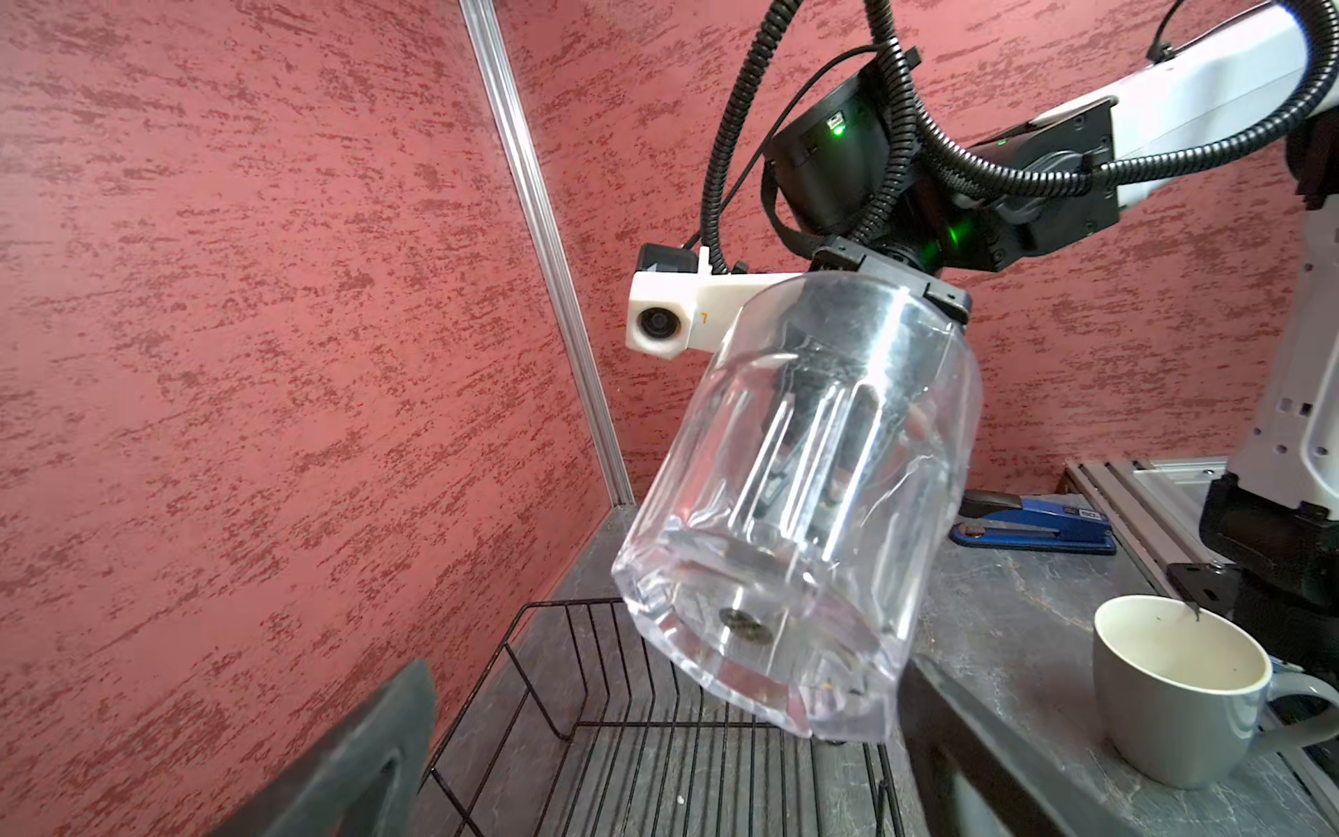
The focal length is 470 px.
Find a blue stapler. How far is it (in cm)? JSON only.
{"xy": [1067, 527], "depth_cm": 53.4}
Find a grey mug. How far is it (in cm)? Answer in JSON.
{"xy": [1164, 690], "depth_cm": 30.3}
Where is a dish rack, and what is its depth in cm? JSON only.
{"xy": [588, 742], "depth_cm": 47.7}
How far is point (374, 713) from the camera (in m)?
0.078
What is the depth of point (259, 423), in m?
0.405
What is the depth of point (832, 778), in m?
0.393
